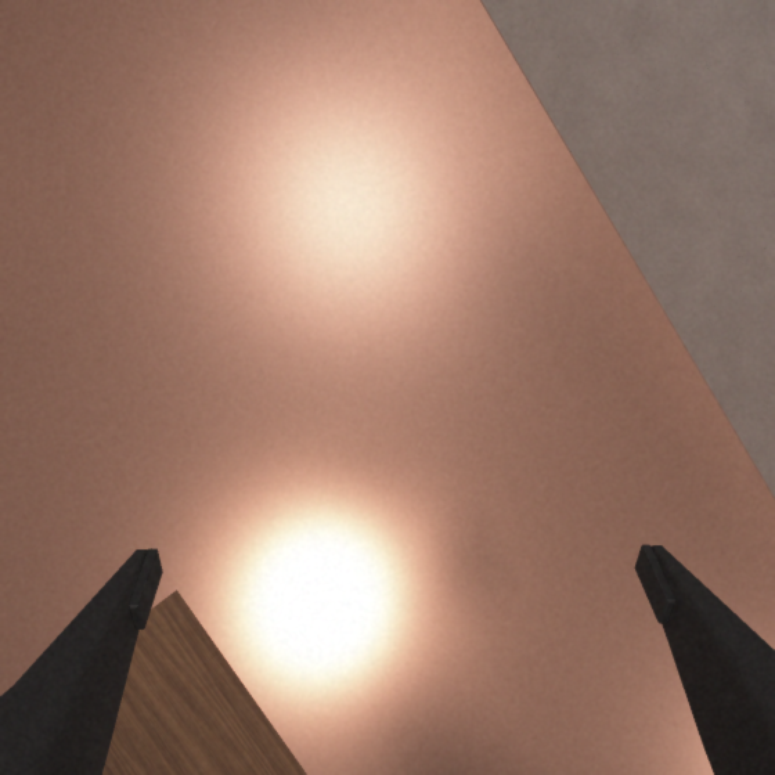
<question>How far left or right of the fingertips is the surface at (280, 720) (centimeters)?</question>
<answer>4.3 centimeters to the left</answer>
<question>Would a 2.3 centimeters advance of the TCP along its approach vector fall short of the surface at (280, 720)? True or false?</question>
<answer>True</answer>
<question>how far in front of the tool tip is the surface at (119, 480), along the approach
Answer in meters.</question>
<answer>0.116 meters</answer>
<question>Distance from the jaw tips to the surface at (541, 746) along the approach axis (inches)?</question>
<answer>1.9 inches</answer>
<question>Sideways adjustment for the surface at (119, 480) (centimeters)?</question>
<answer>10.9 centimeters to the left</answer>
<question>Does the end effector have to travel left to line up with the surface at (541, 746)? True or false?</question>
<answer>False</answer>
